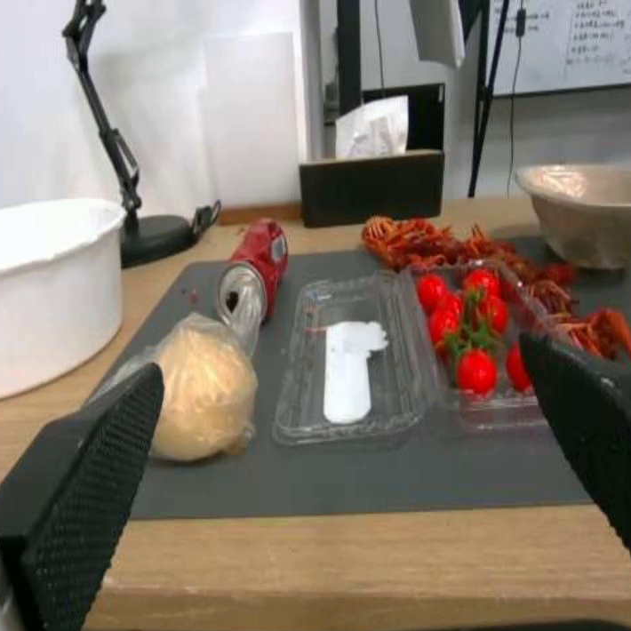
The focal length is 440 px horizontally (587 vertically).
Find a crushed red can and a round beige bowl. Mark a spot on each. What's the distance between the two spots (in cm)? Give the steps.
Crushed red can: pixel (238, 314), depth ≈ 37.6 cm
Round beige bowl: pixel (596, 210), depth ≈ 41.8 cm
Difference in the image plane ≈ 34.4 cm
Depth difference = 41.8 - 37.6 = 4.2 cm
Straight-line distance = √(difference in the image plane² + depth difference²) = √(34.4² + 4.2²) = 34.7 cm
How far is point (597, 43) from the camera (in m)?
2.469
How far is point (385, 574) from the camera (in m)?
0.213
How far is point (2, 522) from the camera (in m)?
0.072
